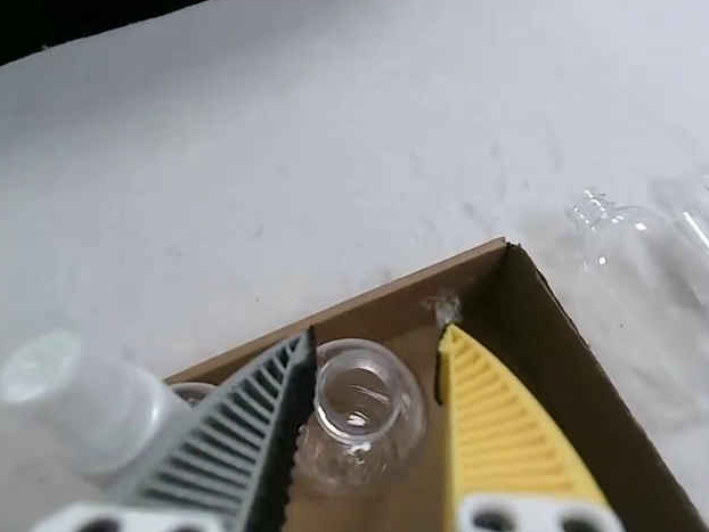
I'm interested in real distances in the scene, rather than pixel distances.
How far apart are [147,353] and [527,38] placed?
30.8 centimetres

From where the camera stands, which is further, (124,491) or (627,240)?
(627,240)

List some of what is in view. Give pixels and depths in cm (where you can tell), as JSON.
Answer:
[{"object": "clear bottle", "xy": [357, 412]}, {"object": "cardboard box", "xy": [560, 346], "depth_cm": 19.1}]

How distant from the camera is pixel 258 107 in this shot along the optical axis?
0.32m

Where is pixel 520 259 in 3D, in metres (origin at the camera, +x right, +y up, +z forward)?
(0.063, 0.003, 0.196)

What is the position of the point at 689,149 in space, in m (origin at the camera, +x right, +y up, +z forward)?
(0.192, 0.067, 0.295)

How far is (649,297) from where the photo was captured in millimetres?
249

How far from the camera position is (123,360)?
0.24m

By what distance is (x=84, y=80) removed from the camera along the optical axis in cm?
33.9

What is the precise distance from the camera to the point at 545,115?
1.023 feet

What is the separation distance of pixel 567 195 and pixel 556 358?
120 millimetres

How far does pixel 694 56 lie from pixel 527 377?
26.2 cm

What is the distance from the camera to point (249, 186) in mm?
293

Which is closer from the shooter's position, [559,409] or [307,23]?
[559,409]

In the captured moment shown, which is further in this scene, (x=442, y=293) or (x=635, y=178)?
(x=635, y=178)

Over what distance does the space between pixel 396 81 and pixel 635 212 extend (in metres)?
0.16

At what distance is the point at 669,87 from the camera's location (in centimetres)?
32.1

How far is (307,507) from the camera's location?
20.8 centimetres
